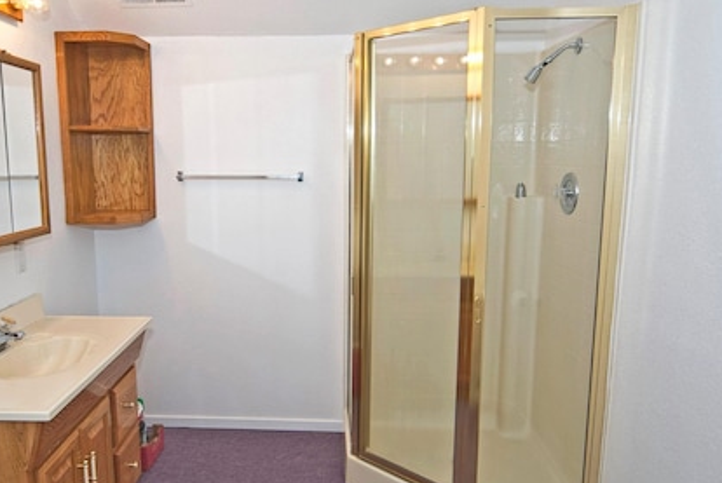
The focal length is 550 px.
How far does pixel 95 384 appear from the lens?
1.86 metres

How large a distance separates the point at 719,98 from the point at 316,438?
2.43m

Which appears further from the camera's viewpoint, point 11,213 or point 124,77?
point 124,77

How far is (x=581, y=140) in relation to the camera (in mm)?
2383

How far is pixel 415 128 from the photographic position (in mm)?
2616

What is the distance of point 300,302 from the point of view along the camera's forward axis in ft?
10.0

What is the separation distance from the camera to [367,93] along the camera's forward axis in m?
2.47

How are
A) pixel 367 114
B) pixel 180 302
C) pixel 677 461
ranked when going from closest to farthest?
pixel 677 461 < pixel 367 114 < pixel 180 302

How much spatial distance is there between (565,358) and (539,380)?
299 mm

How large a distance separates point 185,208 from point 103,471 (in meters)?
1.43

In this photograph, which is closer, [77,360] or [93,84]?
[77,360]

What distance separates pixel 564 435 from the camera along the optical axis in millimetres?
2500

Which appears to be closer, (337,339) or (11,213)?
(11,213)

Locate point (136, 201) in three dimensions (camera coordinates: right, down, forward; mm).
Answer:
(-1228, -219, 2881)

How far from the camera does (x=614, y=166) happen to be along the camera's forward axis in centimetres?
212

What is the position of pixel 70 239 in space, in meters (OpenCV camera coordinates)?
(-1.48, -0.01, 2.64)

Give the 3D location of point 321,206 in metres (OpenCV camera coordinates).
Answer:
(-0.22, -0.19, 2.98)

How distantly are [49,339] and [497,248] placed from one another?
2.03m

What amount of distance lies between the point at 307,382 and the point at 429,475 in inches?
37.1

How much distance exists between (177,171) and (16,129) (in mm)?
963

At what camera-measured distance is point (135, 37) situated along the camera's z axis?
104 inches

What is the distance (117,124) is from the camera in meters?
2.78

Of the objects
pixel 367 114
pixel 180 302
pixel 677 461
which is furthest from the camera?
pixel 180 302
